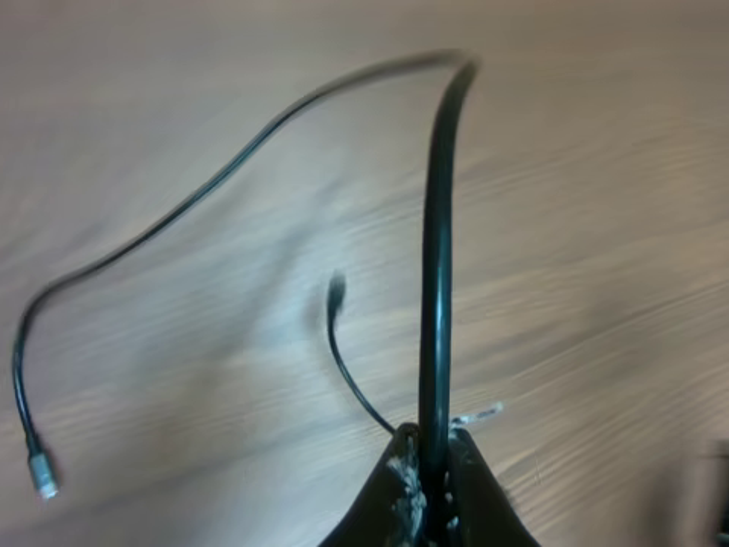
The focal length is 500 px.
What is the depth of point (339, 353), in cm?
41.8
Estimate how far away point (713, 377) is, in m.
0.576
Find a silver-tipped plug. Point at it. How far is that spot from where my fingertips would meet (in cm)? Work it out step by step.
Where the fingertips would meet: pixel (433, 449), depth ≈ 9.5 cm
Silver-tipped plug: pixel (40, 465), depth ≈ 33.3 cm
Forward = object depth - fingertip depth = 33.3 - 9.5 = 23.8 cm
Right of the fingertips ≈ -27.1 cm
Down from the fingertips ≈ 9.7 cm
Total distance = sqrt(forward^2 + right^2 + down^2) = sqrt(23.8^2 + (-27.1)^2 + 9.7^2) = 37.3 cm
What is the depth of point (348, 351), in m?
0.422
